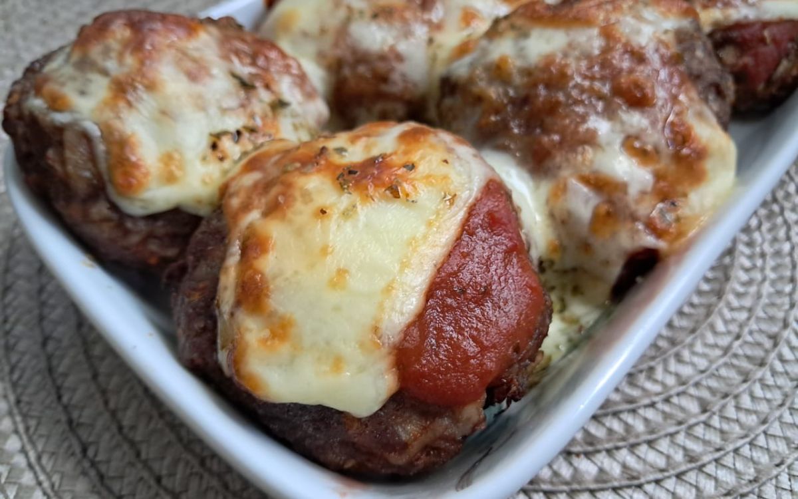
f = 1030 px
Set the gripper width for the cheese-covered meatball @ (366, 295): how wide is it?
2.8 inches

